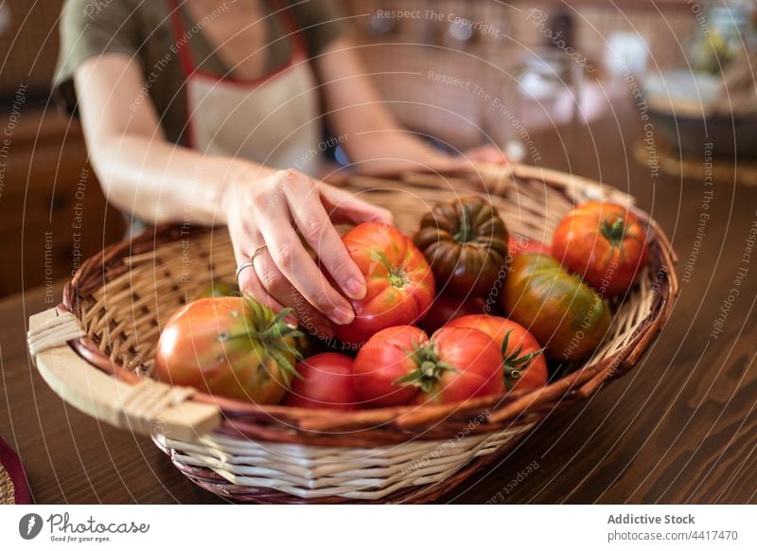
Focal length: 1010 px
The pile of tomatoes appears at a camera distance of 723 mm.
From the viewpoint of this photo, the ripe red tomato at (428, 365) is 634 mm away.
The image puts the dark green heirloom tomato at (554, 307) at a depth of 714 mm.
The estimated depth of point (587, 253) from the camera is 771 mm.
The range from the camera to point (400, 391) is 637 mm.
Point (712, 396) is at a depth of 741 mm.
The camera sees point (646, 247) at a depth of 784 mm.
